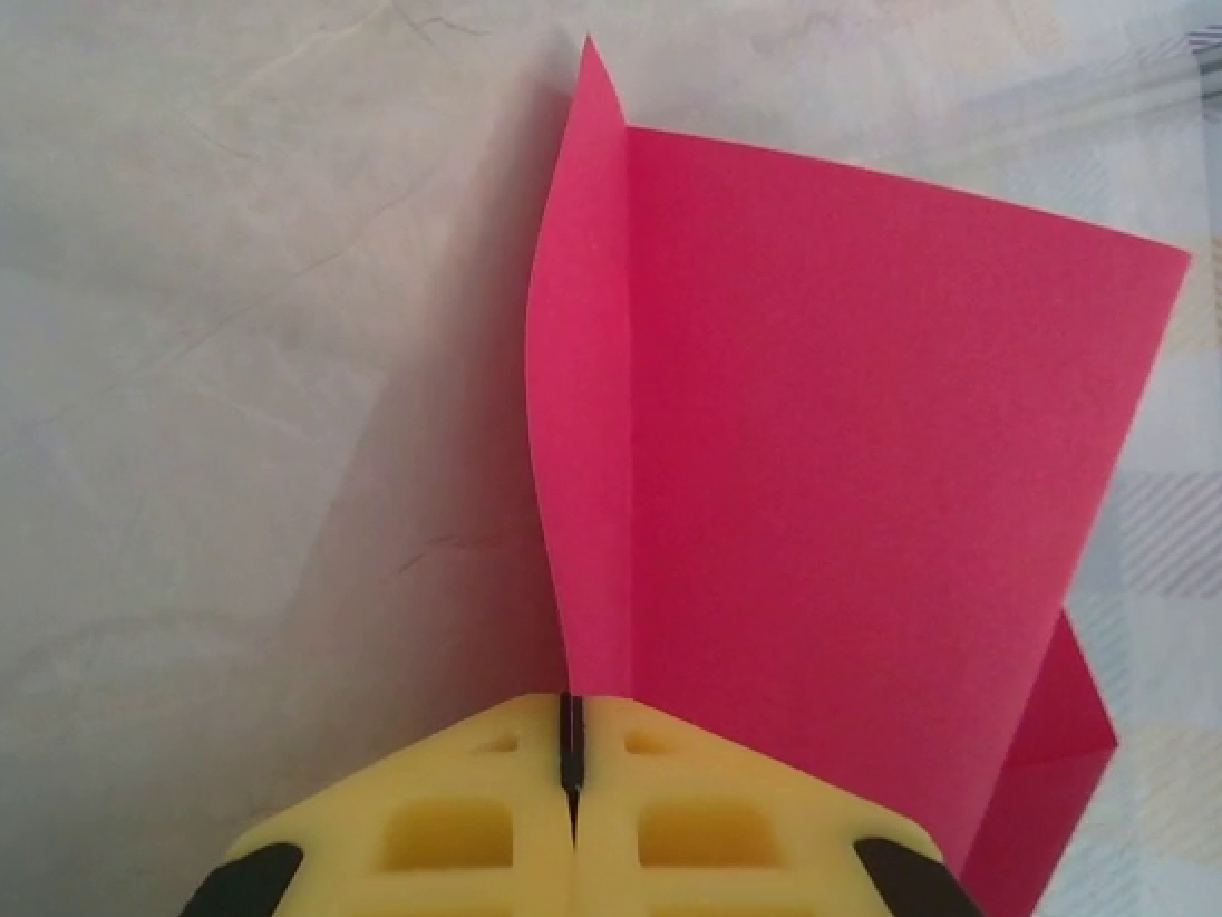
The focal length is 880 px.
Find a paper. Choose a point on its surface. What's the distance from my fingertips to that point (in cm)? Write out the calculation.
Where the fingertips would meet: pixel (574, 747), depth ≈ 9.3 cm
Paper: pixel (835, 391), depth ≈ 11.3 cm
Forward = object depth − fingertip depth = 11.3 − 9.3 = 2.0 cm
Right of the fingertips ≈ 3.4 cm
Down from the fingertips ≈ -3.8 cm
Distance = √(forward² + right² + down²) = √(2.0² + 3.4² + (-3.8)²) = 5.5 cm
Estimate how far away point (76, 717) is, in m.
0.073
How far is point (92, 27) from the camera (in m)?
0.078
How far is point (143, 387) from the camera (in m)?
0.079
